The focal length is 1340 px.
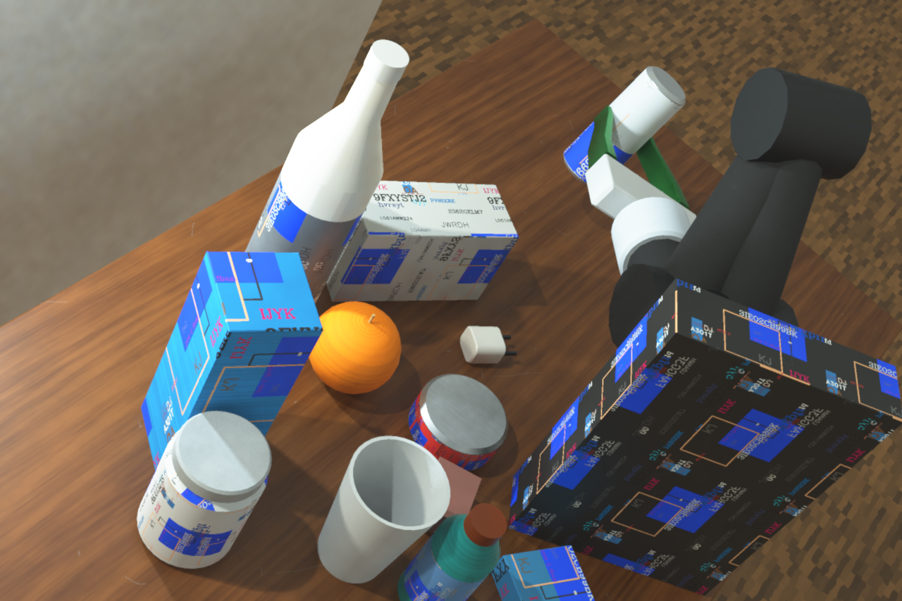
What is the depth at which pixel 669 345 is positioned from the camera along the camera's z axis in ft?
3.19

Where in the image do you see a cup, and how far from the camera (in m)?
(390, 494), 1.069 m

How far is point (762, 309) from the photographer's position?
3.644 ft

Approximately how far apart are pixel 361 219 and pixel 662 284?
27.2cm

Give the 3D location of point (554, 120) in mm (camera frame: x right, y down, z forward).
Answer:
(121, -209, 1558)

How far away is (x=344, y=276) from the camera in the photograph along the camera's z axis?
1217 mm

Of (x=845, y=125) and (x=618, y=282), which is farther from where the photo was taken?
(x=618, y=282)

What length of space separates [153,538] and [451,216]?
413mm

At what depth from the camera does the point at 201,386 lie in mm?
959

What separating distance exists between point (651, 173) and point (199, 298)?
56.7 cm

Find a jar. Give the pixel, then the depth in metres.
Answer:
(204, 489), 0.935 metres

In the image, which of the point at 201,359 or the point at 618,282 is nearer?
the point at 201,359

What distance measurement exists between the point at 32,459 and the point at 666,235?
0.56 metres

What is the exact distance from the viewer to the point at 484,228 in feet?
4.07

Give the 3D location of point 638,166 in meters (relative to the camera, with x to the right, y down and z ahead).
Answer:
(0.219, -0.157, 1.568)

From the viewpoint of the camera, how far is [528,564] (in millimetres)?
1110

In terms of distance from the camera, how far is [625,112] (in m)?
1.35

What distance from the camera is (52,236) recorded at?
1.54 m

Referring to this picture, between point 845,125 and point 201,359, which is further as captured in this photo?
point 845,125
